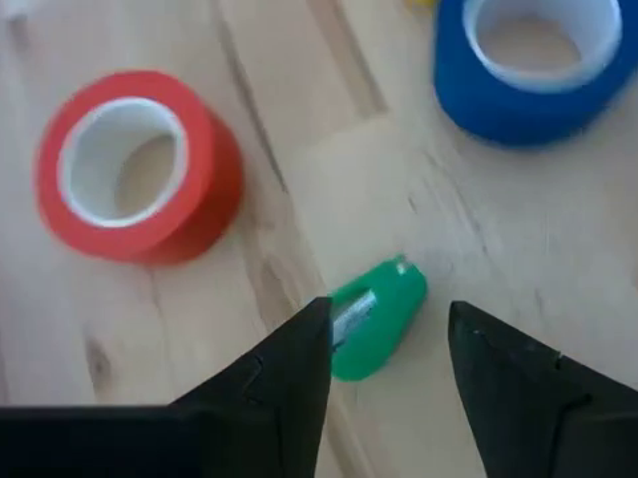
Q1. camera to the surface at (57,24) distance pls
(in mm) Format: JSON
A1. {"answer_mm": 190}

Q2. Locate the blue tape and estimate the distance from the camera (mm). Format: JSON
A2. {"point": [541, 60], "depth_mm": 141}

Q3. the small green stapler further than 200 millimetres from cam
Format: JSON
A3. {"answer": false}

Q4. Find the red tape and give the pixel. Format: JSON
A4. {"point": [136, 166]}

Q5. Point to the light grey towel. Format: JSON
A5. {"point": null}

